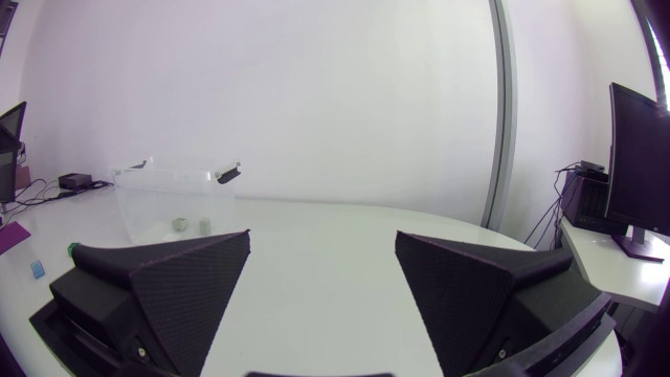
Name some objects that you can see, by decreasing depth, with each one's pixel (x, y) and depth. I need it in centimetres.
1. small green object: [181, 224], 41.4 cm
2. clear plastic bin: [160, 200], 38.8 cm

